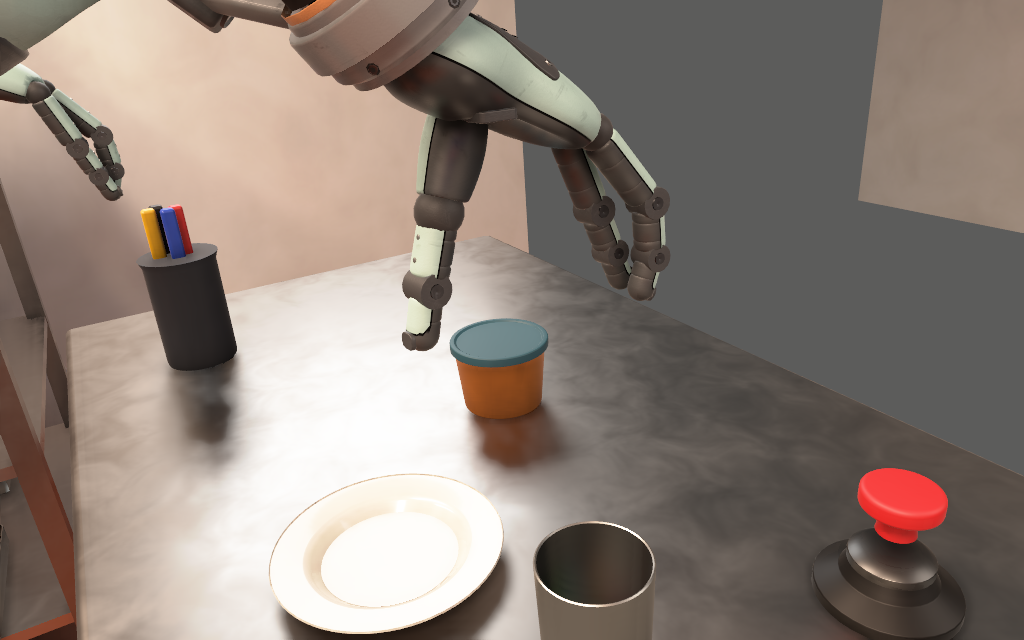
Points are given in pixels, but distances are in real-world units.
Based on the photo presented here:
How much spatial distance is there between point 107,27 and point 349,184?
2.959 ft

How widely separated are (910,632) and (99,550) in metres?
0.616

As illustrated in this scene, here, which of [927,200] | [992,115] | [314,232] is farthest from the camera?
[927,200]

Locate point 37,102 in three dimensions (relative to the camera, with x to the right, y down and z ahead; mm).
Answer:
(-298, -137, 458)

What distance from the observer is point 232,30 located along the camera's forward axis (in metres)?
2.397

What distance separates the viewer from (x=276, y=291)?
1.171m

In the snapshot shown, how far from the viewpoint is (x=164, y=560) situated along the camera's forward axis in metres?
0.591

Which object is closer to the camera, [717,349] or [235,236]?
[717,349]

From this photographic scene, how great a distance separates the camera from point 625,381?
0.820 metres

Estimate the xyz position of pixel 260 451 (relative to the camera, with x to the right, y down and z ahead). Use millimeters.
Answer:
(-253, 132, 733)

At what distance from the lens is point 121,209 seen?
2395 millimetres

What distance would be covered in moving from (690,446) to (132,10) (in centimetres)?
231.0

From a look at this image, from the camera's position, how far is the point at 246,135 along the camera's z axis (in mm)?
2519

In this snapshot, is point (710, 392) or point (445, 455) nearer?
point (445, 455)

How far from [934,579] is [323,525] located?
448mm

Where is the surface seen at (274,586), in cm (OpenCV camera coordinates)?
(-17.3, 19.4, 53.0)

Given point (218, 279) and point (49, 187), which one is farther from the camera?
point (49, 187)

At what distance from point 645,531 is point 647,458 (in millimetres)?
103

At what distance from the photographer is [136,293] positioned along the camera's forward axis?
2498 millimetres

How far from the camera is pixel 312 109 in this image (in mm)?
2604

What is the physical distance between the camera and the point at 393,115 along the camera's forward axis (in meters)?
2.761

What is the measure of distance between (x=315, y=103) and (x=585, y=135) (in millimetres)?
2547

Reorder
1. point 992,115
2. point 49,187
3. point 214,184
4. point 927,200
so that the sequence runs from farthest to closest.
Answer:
1. point 927,200
2. point 992,115
3. point 214,184
4. point 49,187
